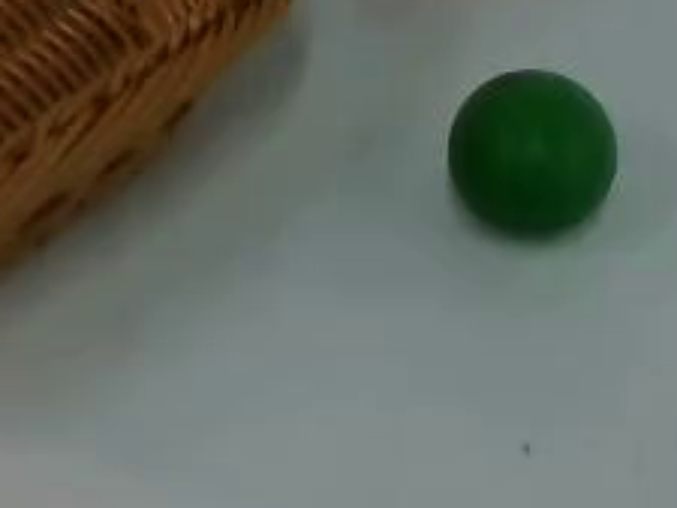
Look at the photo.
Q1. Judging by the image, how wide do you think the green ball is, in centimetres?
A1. Roughly 4.3 centimeters.

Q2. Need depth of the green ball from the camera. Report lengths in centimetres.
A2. It's 45.6 centimeters away.

